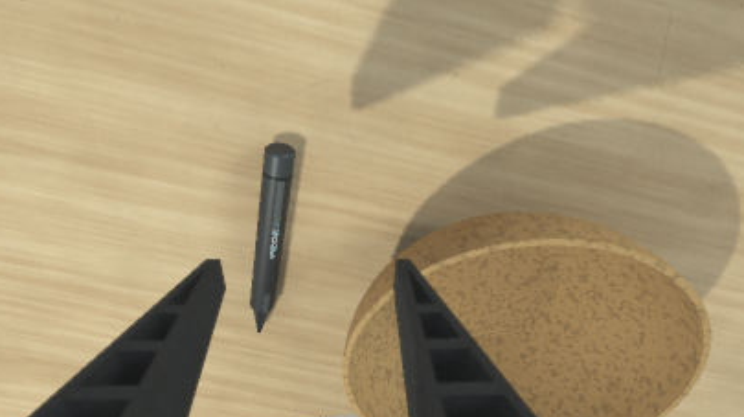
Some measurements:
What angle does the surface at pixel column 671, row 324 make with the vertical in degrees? 15°
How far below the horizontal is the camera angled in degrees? 58°
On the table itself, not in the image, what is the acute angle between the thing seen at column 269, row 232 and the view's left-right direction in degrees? 77°
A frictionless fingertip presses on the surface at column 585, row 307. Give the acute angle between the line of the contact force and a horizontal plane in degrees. 49°
